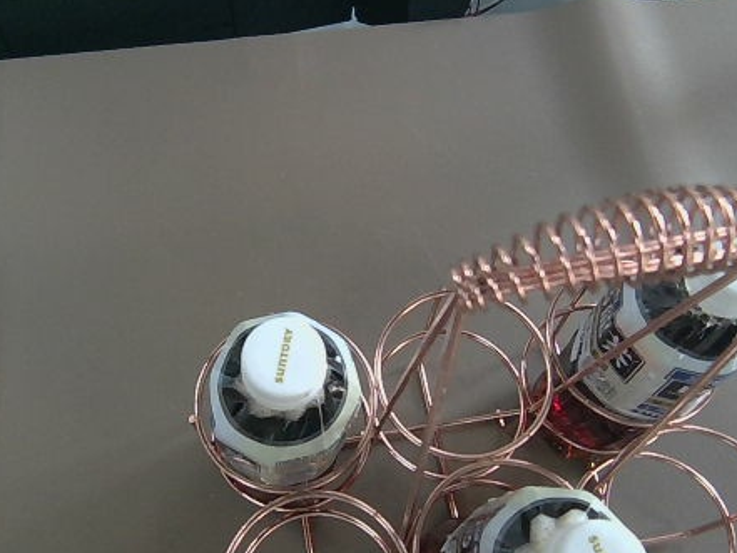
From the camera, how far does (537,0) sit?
0.748 metres

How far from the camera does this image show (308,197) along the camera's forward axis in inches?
21.54

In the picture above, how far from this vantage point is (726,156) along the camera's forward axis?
57.9 centimetres

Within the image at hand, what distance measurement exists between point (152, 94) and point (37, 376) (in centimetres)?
22.8

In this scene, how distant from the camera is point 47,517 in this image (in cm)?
44.4

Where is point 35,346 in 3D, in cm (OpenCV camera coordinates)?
(-21.4, 4.5, 48.9)

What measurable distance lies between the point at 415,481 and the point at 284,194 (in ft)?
0.720

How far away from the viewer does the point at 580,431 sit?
42.3 centimetres

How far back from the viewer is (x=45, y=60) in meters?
0.588

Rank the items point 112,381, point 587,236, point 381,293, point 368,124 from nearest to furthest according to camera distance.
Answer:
point 587,236 < point 112,381 < point 381,293 < point 368,124

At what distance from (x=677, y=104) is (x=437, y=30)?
189 millimetres

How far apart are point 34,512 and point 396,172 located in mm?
325

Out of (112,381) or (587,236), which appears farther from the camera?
(112,381)

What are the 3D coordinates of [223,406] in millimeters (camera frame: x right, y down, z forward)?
(-56, 50, 295)

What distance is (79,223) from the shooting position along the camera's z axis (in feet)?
1.737

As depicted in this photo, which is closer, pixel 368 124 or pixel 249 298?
pixel 249 298

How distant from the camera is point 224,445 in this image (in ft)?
1.021

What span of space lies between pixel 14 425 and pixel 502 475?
300 millimetres

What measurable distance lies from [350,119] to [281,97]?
55mm

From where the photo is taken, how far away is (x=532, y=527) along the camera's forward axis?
276mm

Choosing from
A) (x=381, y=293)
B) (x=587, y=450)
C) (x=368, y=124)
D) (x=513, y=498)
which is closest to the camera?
(x=513, y=498)

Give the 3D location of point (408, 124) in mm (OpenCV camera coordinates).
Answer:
(29, -112, 579)

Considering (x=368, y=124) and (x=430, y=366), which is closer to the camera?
(x=430, y=366)
